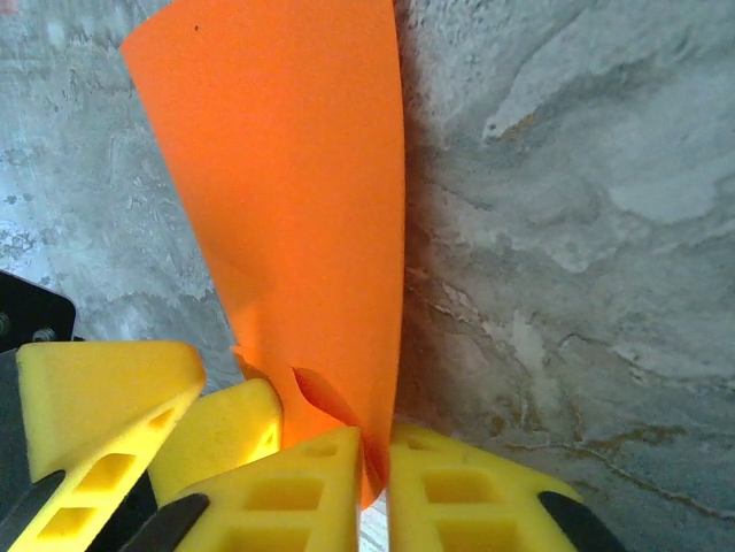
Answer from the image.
Roughly how much farther back than the surface at x=495, y=407 is the surface at x=231, y=290 (centimeters)?
5
How far does the surface at x=64, y=175 lie from the point of view of this shot (centimeters)?
31
Is the distance from the camera to the surface at x=431, y=97 greater than the distance to the surface at x=54, y=202?
no
In three-dimensional space, how far apart are the surface at x=231, y=290 and the surface at x=431, y=97 (centimeters)?
9
Depth of the surface at x=62, y=474 from the viewer (centimeters)?
9
Please report the distance between the lens and the surface at x=372, y=266. Give it in centimeters.
8
